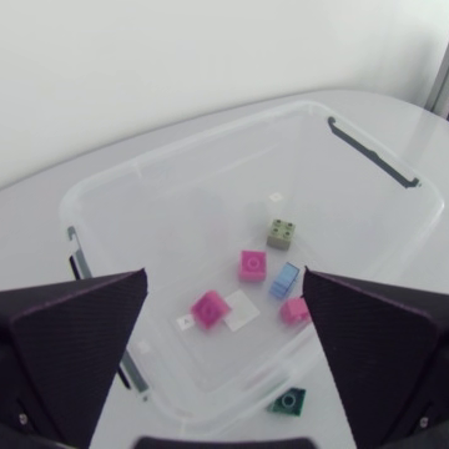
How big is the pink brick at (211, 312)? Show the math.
True size: about 3.3 cm
Endpoints: (198, 300), (220, 321)
Size in the image = sqrt((220 - 198)^2 + (321 - 300)^2) = 30 px
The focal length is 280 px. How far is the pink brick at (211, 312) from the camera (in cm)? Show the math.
Distance = focal length * true size / size in the image = 280 * 3.3 / 30 = 30.8 cm
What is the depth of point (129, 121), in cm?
51.9
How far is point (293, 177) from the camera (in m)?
0.35
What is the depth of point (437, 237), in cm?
39.1
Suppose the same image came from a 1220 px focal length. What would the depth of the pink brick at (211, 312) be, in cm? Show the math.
Distance = focal length * true size / size in the image = 1220 * 3.3 / 30 = 134.2 cm
